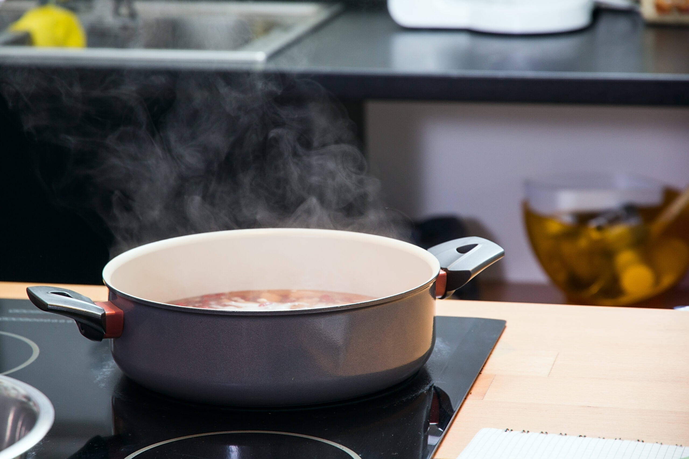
How long is the cooking pot? A rough figure will do.

38 cm

Estimate the distance between the camera and the cooking pot. A rough figure will do.

98 cm

